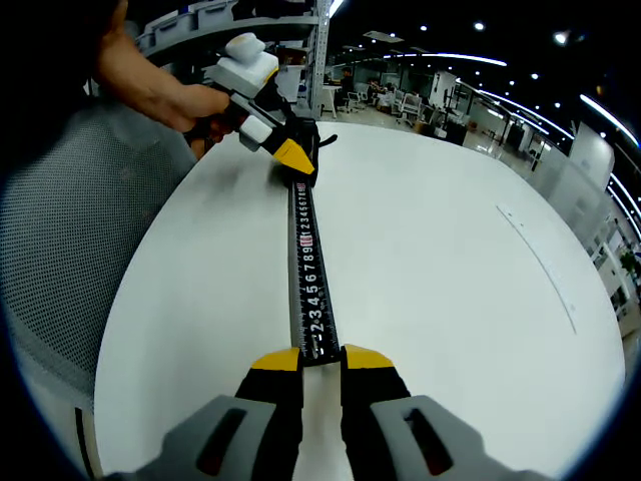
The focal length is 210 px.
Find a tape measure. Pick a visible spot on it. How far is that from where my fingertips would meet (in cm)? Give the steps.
Where the fingertips would meet: pixel (330, 344), depth: about 12.5 cm
Tape measure: pixel (312, 313), depth: about 13.5 cm
Forward = object depth - fingertip depth = 13.5 - 12.5 = 1.0 cm
Right of the fingertips: about -1.1 cm
Down from the fingertips: about -1.9 cm
Total distance = sqrt(forward^2 + right^2 + down^2) = sqrt(1.0^2 + (-1.1)^2 + (-1.9)^2) = 2.4 cm
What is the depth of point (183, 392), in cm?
9.6
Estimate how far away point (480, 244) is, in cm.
22.8
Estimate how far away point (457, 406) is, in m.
0.100
